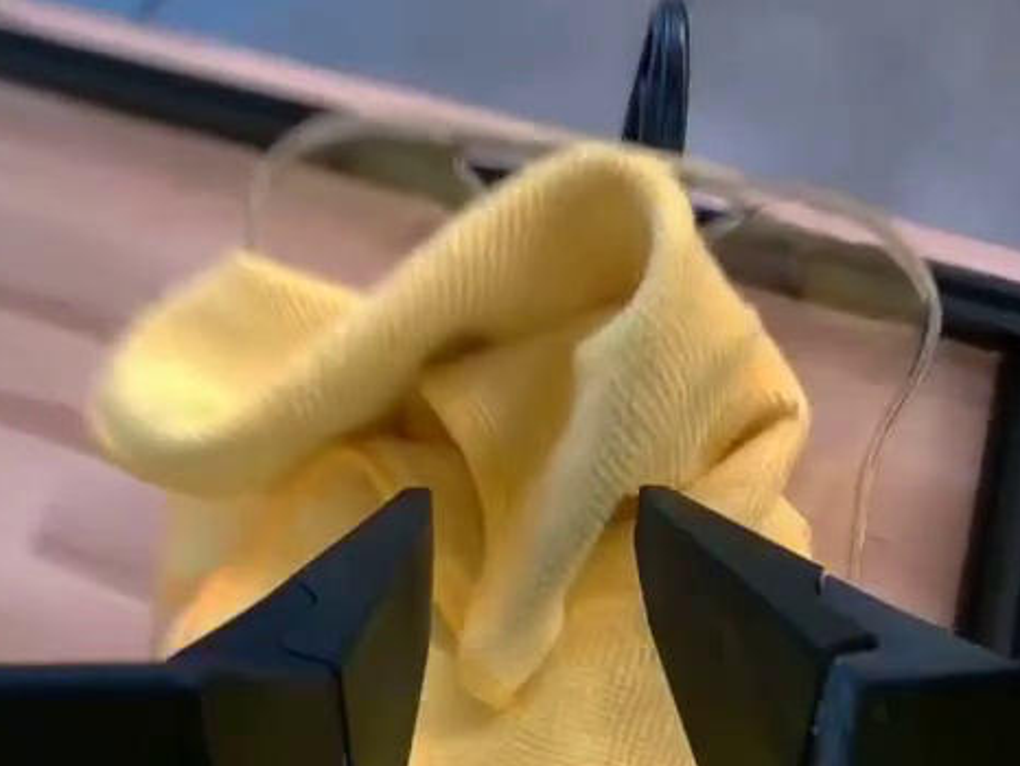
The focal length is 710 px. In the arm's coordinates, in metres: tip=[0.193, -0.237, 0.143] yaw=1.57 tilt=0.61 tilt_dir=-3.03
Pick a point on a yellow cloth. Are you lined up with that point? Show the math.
Yellow cloth: pixel (554, 370)
Spot straight below the gripper: (545, 524)
Error right in the image ≈ 0.002 m
Error up in the image ≈ 0.031 m
Image right, in the arm's axes = (cos(yaw), sin(yaw)) = (cos(1.57), sin(1.57)) = (0.001, 1.000)
Image up, in the arm's axes = (-sin(yaw), cos(yaw)) = (-1.000, 0.001)
Move = error right × image right + error up × image up = 0.002 × (0.001, 1.000) + 0.031 × (-1.000, 0.001) = (-0.031, 0.002) m
New position = tip + move = (0.193, -0.237) + (-0.031, 0.002) = (0.162, -0.235) m
Length of the move = √((-0.031)² + 0.002²) = 0.031 m
Lined up (within 0.02 m)? 0.031 ≥ 0.02, so no
